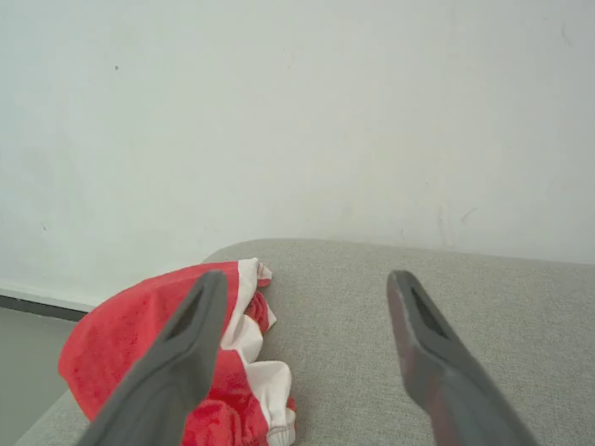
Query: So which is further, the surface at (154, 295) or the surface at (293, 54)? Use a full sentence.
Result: Out of the surface at (154, 295) and the surface at (293, 54), the one further from the camera is the surface at (293, 54).
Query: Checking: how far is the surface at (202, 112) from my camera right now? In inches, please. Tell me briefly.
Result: The depth at the surface at (202, 112) is 25.6 inches.
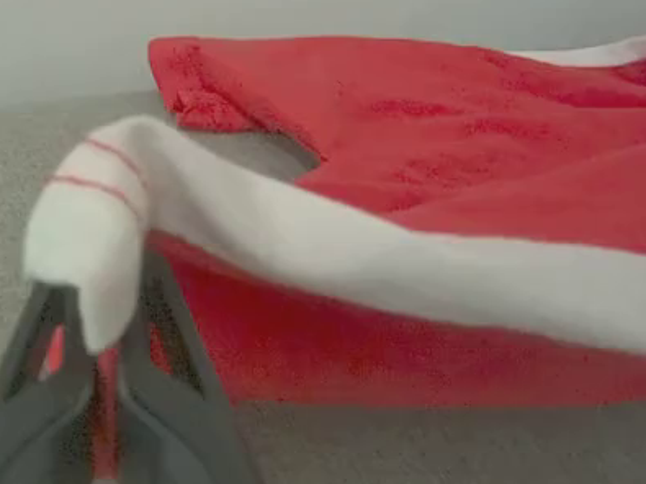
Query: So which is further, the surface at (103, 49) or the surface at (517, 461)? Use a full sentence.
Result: Out of the surface at (103, 49) and the surface at (517, 461), the one further from the camera is the surface at (103, 49).
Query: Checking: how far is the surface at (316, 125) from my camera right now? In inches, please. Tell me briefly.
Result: The depth at the surface at (316, 125) is 12.5 inches.
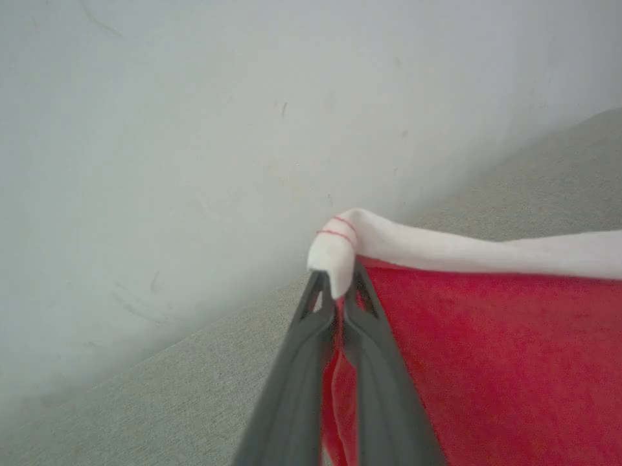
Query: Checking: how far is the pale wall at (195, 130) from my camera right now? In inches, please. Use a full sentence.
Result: The depth at the pale wall at (195, 130) is 11.8 inches.
